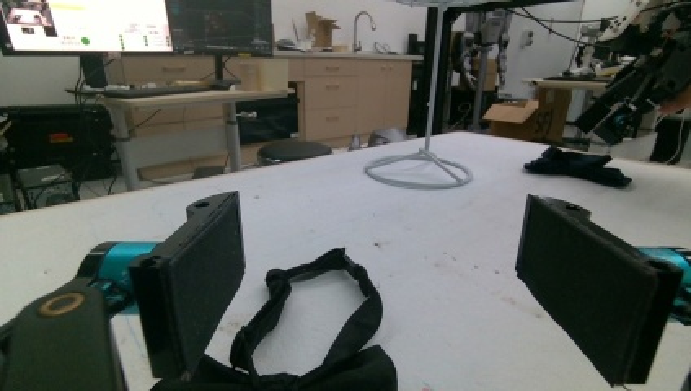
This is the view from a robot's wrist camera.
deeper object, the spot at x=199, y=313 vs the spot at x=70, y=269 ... spot at x=70, y=269
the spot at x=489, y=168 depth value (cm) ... 49.1
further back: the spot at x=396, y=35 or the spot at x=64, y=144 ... spot at x=396, y=35
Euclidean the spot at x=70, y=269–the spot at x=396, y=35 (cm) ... 380.1
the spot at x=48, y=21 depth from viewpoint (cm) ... 126.0
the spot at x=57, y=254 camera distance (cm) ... 25.9
